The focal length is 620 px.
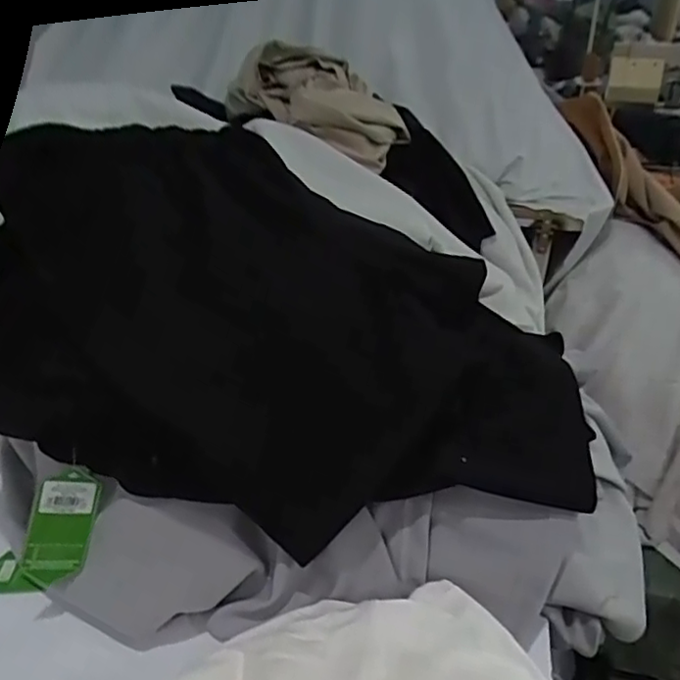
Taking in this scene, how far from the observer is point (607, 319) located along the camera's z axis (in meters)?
1.336

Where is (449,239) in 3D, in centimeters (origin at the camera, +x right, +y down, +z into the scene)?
(17.1, -15.7, 97.6)

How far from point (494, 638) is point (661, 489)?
922mm

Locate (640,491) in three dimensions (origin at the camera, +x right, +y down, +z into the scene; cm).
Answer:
(60.2, 30.4, 125.1)

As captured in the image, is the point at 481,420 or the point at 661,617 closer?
the point at 481,420

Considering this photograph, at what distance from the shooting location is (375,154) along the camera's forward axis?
41.04 inches

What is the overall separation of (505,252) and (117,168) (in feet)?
2.507

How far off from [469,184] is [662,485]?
27.67 inches

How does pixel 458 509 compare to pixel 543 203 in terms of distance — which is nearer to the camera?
pixel 458 509

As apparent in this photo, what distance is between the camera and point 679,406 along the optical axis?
1.256 meters

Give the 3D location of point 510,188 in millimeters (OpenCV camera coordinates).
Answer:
(378, -336, 1386)

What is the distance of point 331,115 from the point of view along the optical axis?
99.8 centimetres

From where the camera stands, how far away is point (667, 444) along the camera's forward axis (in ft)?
4.031

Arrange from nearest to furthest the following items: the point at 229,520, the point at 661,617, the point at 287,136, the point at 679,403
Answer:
the point at 229,520
the point at 287,136
the point at 661,617
the point at 679,403

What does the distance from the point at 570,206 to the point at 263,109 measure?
69.1 cm

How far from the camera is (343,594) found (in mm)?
529

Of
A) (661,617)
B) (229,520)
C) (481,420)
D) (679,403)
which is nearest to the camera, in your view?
(229,520)

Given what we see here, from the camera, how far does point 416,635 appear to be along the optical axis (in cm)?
44.6

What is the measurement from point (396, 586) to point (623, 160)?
132.6 cm

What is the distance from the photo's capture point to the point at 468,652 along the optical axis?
45.2 centimetres

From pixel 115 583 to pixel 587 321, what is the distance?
1111 mm

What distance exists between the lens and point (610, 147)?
144.5 cm

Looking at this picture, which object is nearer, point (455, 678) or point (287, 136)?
point (455, 678)
